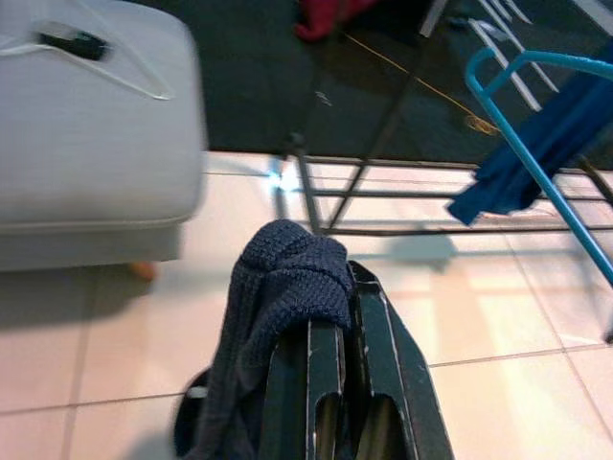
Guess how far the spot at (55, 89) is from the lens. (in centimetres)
60.2 cm
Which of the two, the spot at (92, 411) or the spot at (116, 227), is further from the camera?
the spot at (92, 411)
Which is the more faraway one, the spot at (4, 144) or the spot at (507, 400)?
the spot at (507, 400)
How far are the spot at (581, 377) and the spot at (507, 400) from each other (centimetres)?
24.9 cm
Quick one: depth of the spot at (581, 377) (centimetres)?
98.8 cm
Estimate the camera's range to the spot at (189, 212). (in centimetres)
61.0 cm
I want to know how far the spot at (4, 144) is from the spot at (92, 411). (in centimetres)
46.4 cm
